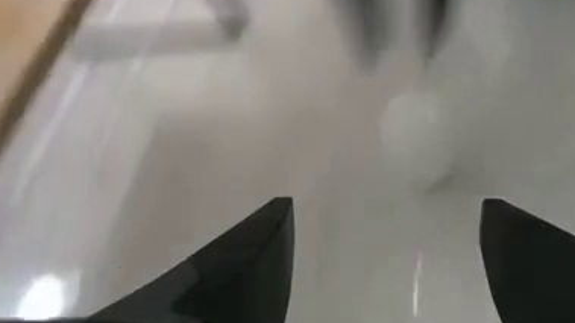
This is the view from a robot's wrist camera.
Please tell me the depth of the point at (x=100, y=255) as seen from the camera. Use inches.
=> That's 15.2 inches.
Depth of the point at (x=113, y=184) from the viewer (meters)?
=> 0.418 meters or so.
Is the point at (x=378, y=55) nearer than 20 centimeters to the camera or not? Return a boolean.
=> false
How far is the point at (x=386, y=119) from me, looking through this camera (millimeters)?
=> I'd say 340 millimeters.
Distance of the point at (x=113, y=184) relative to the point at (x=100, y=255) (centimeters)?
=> The distance is about 6.0 centimeters.
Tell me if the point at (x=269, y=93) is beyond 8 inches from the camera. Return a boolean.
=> true
